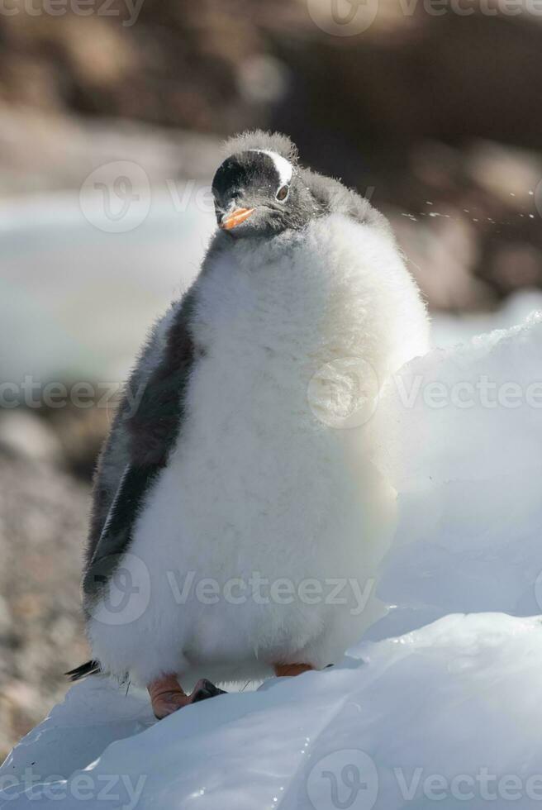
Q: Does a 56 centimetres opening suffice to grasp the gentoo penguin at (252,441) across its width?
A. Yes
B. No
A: A
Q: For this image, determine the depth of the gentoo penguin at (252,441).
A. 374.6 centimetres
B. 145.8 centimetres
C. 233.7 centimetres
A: B
